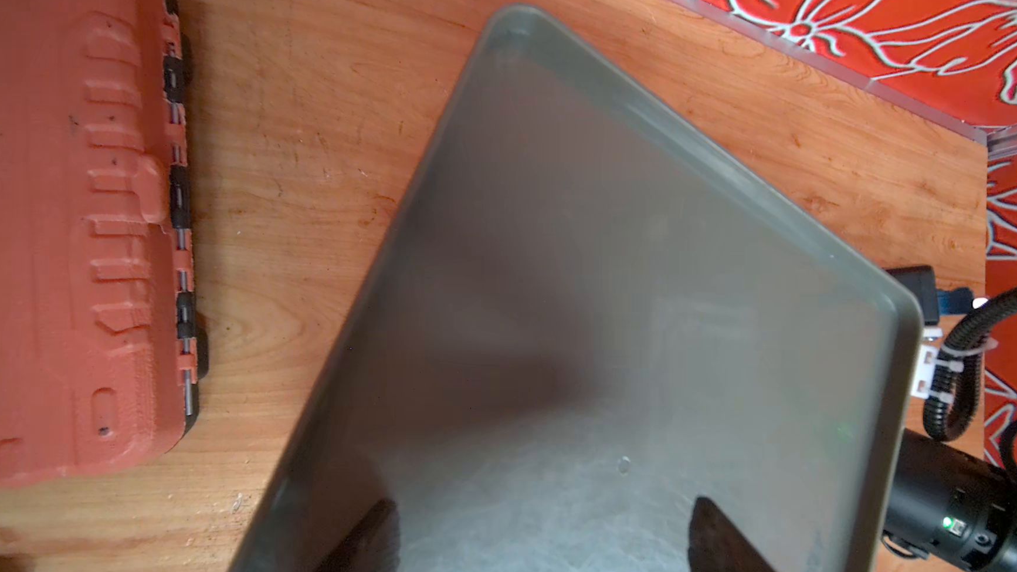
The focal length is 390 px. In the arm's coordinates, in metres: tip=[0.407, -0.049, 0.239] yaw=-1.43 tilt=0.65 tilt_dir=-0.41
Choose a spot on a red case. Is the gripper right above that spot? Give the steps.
Red case: at (85, 367)
Where the gripper would land: (524, 497)
Gap right in the picture ≈ -0.170 m
Gap up in the picture ≈ 0.026 m
Picture right, in the arm's axes = (cos(yaw), sin(yaw)) = (cos(-1.43), sin(-1.43)) = (0.140, -0.990)
Picture up, in the arm's axes = (-sin(yaw), cos(yaw)) = (0.990, 0.140)
Move = gap right × picture right + gap up × picture up = -0.170 × (0.140, -0.990) + 0.026 × (0.990, 0.140) = (0.002, 0.172) m
Target = tip + move = (0.407, -0.049) + (0.002, 0.172) = (0.409, 0.123) m
Distance to move = √(0.002² + 0.172²) = 0.172 m
Lined up (within 0.02 m)? 0.172 ≥ 0.02, so no
